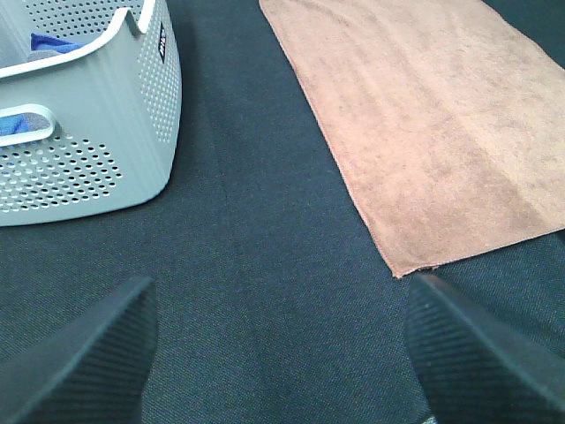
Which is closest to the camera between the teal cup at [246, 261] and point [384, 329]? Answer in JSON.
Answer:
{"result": null}
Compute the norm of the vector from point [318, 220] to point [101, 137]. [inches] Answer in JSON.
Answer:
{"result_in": 8.4}
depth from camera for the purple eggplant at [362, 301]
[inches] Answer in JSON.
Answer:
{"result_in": null}
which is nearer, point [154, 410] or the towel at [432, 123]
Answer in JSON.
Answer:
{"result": "point [154, 410]"}
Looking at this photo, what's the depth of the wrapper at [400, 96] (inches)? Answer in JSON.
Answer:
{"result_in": null}
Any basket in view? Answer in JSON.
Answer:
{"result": true}
